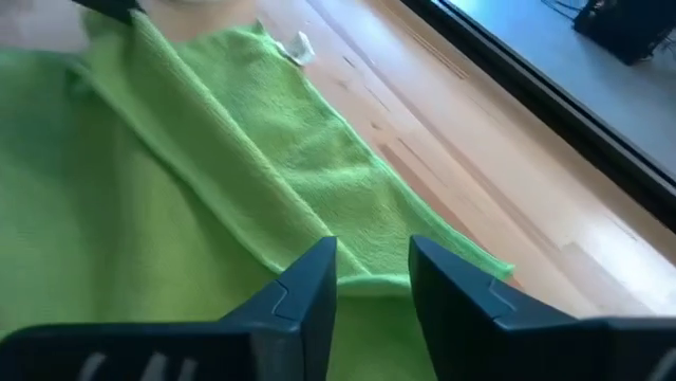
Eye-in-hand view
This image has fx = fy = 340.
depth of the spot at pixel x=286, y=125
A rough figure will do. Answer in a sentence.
Along the camera's viewing axis, the spot at pixel x=286, y=125 is 9 inches out.
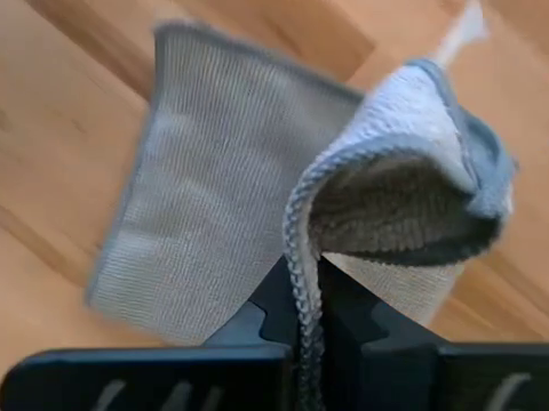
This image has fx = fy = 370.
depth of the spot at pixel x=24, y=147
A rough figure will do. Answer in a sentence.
Along the camera's viewing axis, the spot at pixel x=24, y=147 is 7 inches out.
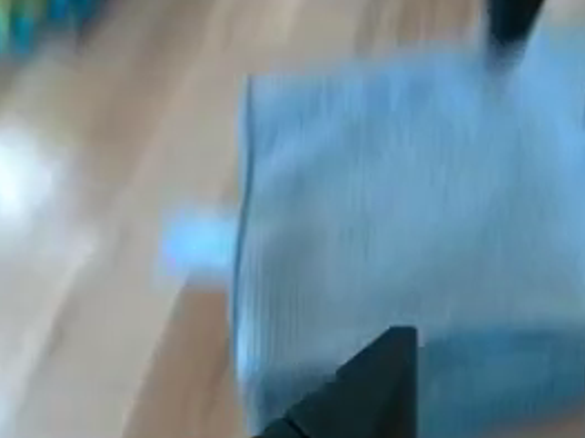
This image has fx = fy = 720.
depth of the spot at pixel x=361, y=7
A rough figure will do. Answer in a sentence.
Along the camera's viewing axis, the spot at pixel x=361, y=7 is 14 inches out.
